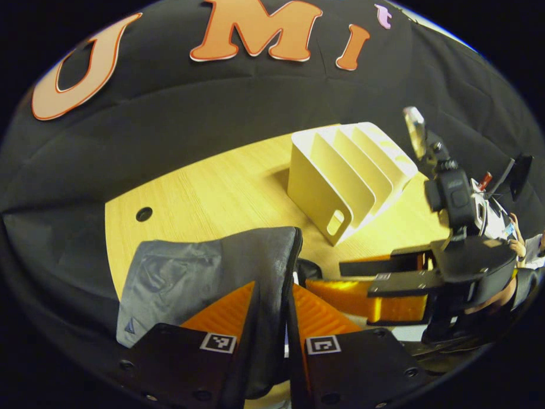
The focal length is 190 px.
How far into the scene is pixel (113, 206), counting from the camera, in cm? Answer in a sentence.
In camera coordinates, pixel (113, 206) has a depth of 49.1 cm.
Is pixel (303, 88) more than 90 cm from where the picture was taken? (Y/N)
N
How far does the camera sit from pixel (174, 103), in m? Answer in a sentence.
The z-distance from the camera to pixel (174, 103) is 0.396 m.
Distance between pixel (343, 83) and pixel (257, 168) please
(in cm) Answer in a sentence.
As the crow flies, pixel (343, 83) to pixel (257, 168) is 55.4 cm.
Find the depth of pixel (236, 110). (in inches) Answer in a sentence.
Along the camera's viewing axis, pixel (236, 110) is 21.4 in out.
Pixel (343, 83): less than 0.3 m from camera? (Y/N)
N
